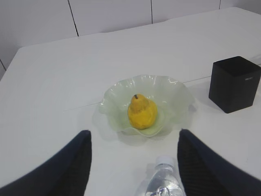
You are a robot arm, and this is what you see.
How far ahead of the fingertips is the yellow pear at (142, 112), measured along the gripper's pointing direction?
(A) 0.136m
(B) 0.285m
B
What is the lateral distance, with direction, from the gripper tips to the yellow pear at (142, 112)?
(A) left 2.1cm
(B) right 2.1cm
B
